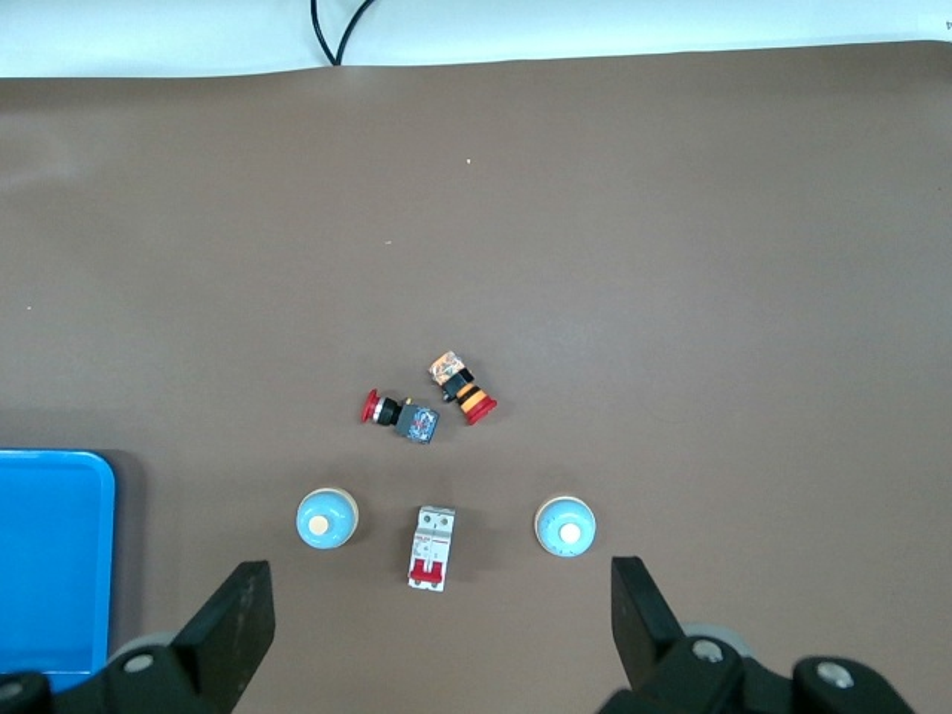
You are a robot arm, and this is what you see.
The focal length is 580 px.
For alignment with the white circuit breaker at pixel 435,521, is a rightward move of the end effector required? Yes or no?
no
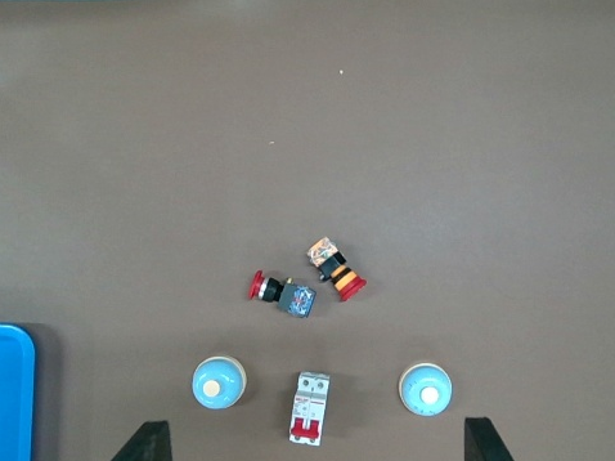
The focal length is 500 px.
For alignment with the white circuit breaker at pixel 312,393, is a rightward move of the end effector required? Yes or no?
no
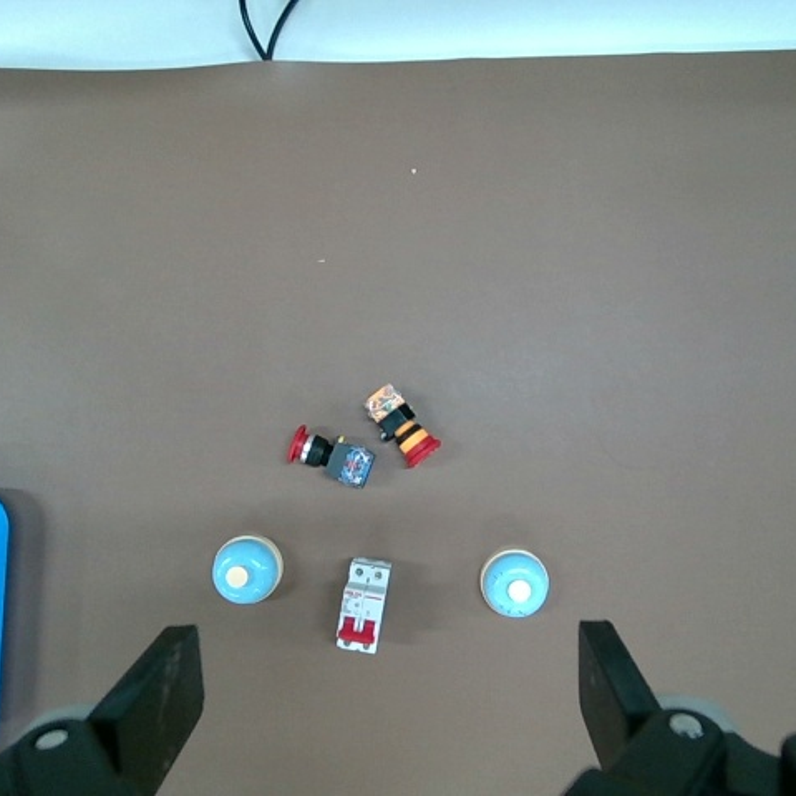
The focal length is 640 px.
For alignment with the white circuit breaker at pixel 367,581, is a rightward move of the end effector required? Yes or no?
no
